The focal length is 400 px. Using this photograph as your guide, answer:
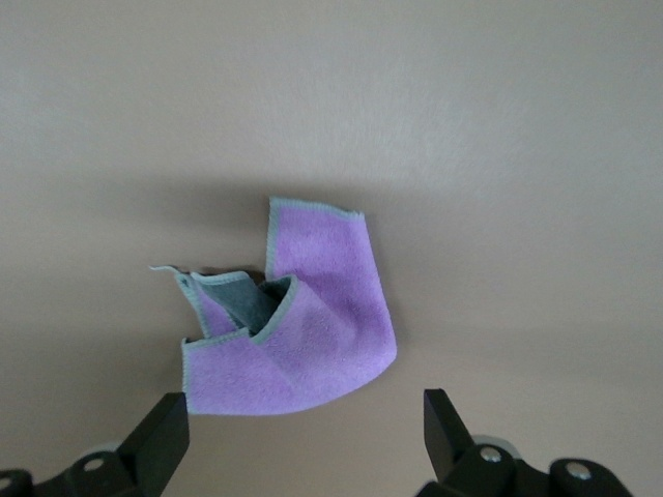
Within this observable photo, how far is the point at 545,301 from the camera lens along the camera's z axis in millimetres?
285

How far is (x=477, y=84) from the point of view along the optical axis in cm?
25.7

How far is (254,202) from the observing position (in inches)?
10.79

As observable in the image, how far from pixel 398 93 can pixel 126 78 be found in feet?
0.578

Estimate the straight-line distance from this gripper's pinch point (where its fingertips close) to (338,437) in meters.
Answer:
0.167

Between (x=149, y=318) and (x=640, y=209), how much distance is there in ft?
1.159

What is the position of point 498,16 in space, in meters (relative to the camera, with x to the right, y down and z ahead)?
(0.103, -0.147, 0.249)

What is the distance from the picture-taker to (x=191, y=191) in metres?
0.272

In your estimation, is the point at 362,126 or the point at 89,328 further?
the point at 89,328

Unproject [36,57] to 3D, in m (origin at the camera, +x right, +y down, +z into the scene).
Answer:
(-0.191, -0.124, 0.255)

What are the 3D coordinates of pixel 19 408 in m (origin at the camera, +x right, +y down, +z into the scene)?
(-0.242, 0.122, 0.306)

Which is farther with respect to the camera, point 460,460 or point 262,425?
point 262,425

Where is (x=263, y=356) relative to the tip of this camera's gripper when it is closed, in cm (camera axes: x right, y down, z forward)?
(-3.7, 1.3, 10.8)

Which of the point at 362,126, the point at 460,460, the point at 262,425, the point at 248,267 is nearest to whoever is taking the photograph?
the point at 460,460

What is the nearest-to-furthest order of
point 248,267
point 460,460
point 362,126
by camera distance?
point 460,460 → point 362,126 → point 248,267

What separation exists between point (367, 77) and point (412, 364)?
0.203 m

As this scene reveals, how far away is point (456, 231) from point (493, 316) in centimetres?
6.9

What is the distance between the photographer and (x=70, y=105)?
0.261m

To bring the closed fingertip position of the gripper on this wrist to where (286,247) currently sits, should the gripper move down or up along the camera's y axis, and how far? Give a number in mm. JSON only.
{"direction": "up", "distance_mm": 61}

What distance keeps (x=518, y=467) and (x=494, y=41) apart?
0.809ft

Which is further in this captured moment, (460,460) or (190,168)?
(190,168)

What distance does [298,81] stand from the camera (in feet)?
0.845

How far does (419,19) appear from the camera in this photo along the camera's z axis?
24.9 cm

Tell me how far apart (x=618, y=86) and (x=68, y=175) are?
14.51 inches

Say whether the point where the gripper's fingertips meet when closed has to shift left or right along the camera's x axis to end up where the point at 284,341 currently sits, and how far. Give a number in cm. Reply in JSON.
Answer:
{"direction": "left", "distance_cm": 2.2}

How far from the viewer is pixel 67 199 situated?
0.898ft

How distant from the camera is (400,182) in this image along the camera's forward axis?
270 mm
